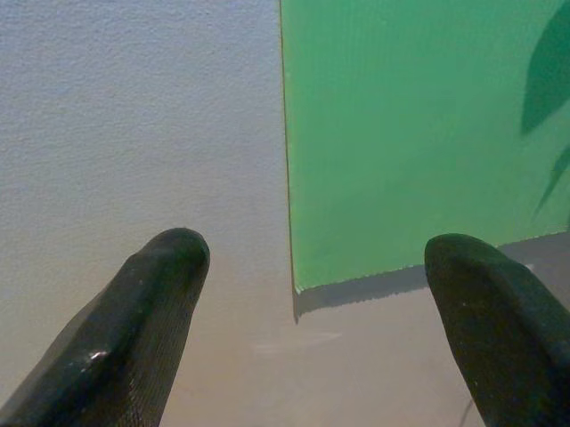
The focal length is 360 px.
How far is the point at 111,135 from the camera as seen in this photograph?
0.20 m

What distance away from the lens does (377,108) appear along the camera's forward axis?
0.716ft

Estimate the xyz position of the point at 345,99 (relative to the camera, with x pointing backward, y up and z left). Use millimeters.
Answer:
(-210, 66, -33)

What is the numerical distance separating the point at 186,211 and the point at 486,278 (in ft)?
0.64

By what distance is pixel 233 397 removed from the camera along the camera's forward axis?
391 millimetres

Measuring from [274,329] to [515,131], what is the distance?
0.831ft

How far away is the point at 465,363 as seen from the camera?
8.0cm

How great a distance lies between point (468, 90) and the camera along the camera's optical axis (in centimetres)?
22.5

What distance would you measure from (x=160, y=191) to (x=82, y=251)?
6.9cm

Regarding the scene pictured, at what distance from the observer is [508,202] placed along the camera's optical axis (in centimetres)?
29.6

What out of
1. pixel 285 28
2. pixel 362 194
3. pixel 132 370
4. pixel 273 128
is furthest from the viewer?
pixel 362 194

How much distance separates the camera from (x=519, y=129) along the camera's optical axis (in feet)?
0.83

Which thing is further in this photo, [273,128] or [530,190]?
[530,190]

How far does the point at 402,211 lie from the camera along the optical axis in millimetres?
274

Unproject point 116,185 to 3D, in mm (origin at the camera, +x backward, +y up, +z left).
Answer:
(-215, 17, 102)

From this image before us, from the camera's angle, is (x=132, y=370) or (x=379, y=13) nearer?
(x=132, y=370)

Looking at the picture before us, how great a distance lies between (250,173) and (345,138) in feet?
0.21

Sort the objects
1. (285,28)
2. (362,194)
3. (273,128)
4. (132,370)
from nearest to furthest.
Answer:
(132,370), (285,28), (273,128), (362,194)

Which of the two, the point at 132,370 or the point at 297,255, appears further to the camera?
the point at 297,255

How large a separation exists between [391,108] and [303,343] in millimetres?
248

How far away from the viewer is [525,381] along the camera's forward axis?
0.205ft

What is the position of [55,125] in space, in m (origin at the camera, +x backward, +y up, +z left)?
(-0.188, 0.046, 0.121)

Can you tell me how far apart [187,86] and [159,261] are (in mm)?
140
